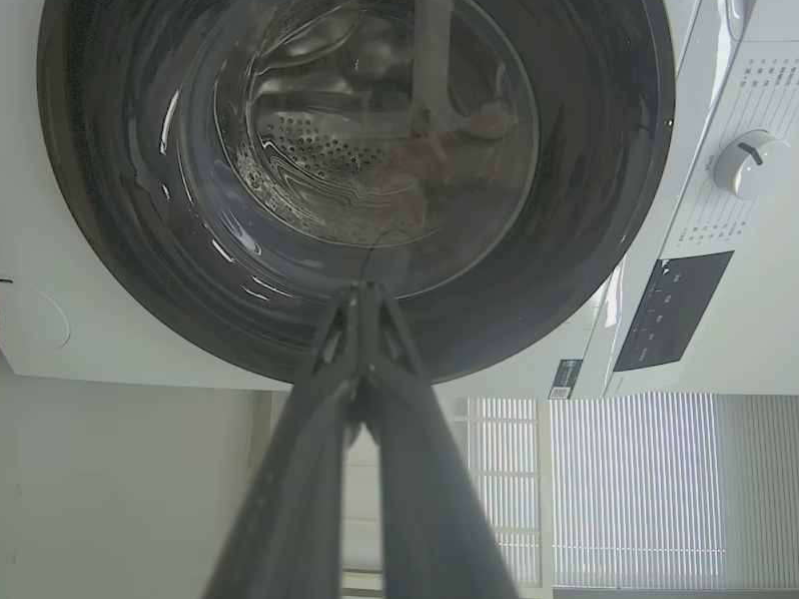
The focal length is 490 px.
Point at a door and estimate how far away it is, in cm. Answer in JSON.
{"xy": [114, 172], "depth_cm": 42.0}
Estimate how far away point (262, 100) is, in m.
0.461
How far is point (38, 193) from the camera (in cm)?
46.8
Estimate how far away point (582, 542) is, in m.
1.791
